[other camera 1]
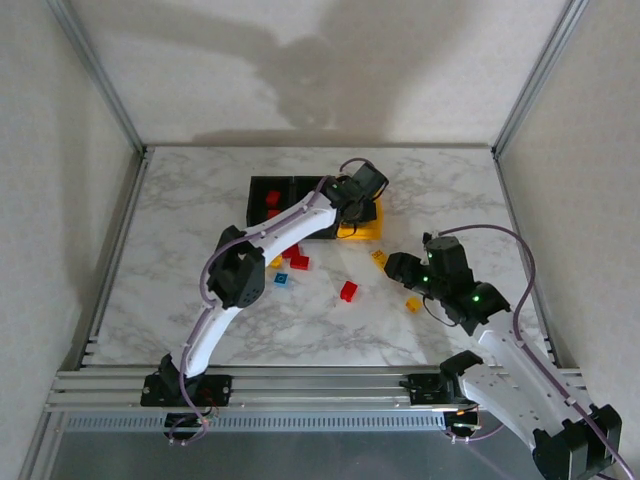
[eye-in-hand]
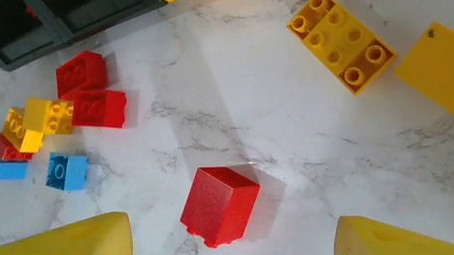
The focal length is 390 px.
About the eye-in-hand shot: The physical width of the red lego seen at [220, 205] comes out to 1.7 in.
